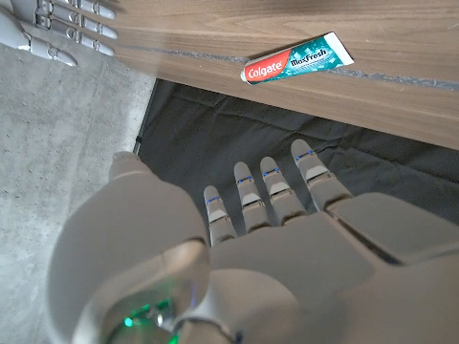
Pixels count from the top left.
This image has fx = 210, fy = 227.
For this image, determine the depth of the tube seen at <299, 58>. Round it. Looks like 0.29 m.
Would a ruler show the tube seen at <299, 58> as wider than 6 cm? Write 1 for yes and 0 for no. 0
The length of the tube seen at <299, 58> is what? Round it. Best guess, 0.16 m.
